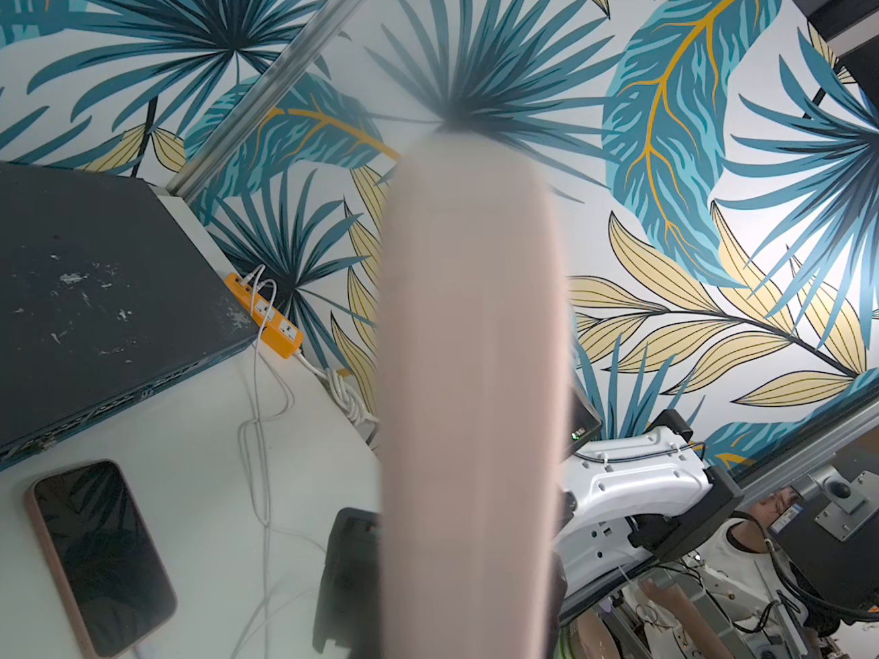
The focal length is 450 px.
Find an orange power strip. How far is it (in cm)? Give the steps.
Position in the image: (282, 336)
Edges: (227, 287), (297, 349)
Size in pixels = sqrt((297 - 227)^2 + (349 - 287)^2) = 94 px
True size: about 14.7 cm
Distance = focal length * true size / size in pixels = 450 * 14.7 / 94 = 70.4 cm
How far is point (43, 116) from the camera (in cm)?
55.8
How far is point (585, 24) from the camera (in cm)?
71.5
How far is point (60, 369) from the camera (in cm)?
41.2
